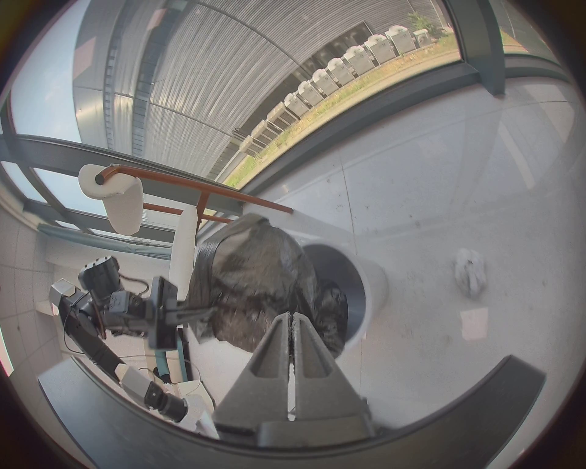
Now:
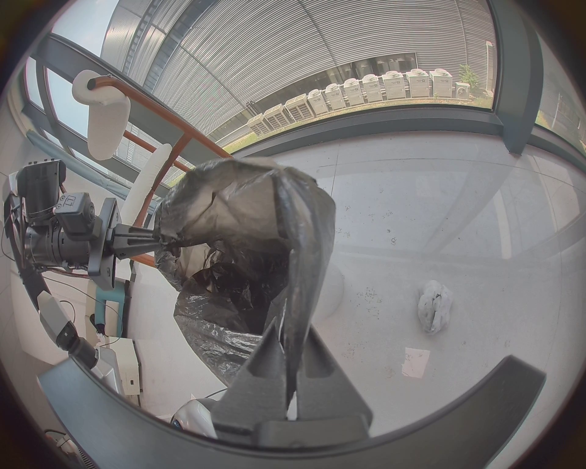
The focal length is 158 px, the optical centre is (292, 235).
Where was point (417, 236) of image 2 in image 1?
[436, 213]
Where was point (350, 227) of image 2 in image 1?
[376, 223]
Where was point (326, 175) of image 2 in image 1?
[337, 182]
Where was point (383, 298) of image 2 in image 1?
[424, 277]
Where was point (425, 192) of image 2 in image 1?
[431, 169]
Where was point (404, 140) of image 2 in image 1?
[395, 124]
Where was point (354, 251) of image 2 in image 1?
[386, 244]
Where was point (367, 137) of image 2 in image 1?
[361, 132]
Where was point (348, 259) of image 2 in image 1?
[382, 252]
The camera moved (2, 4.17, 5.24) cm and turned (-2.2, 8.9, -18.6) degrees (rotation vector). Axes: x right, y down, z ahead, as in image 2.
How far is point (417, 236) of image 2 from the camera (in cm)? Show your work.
Same point in image 1: (436, 213)
Lens distortion: too large to triangulate
Depth by eye ~ 33.3 cm
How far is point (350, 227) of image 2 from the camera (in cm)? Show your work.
Same point in image 1: (376, 223)
Lens distortion: too large to triangulate
Depth by eye ~ 43.5 cm
